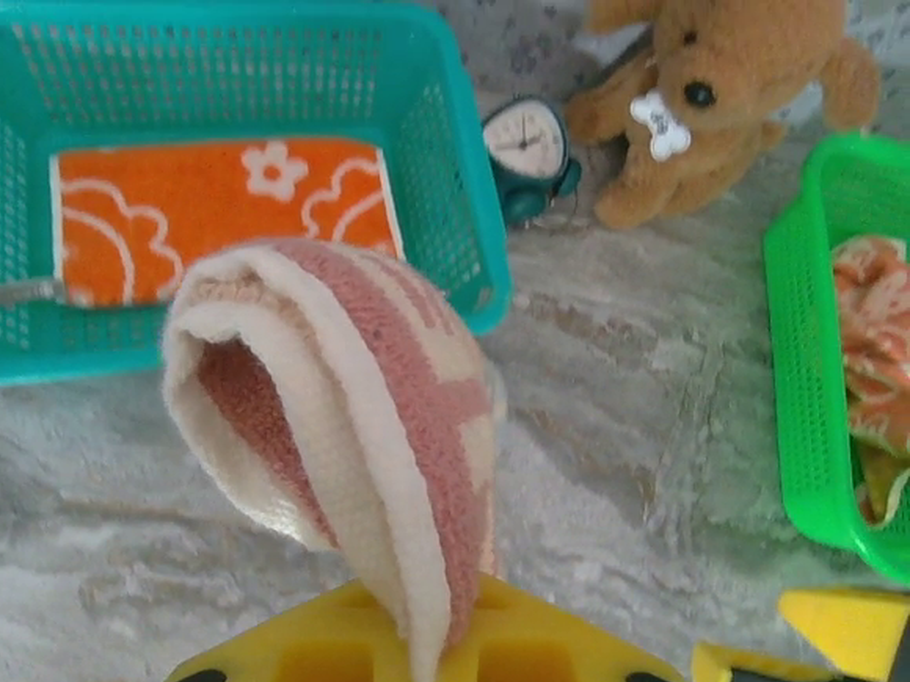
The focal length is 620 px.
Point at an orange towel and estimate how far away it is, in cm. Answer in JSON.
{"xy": [141, 212], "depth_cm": 45.4}
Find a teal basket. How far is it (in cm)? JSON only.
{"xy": [16, 82], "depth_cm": 42.6}
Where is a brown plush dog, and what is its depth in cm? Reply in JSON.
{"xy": [692, 101], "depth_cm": 42.5}
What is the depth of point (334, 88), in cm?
49.6
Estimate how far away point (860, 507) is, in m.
0.522
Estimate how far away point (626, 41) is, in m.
0.546
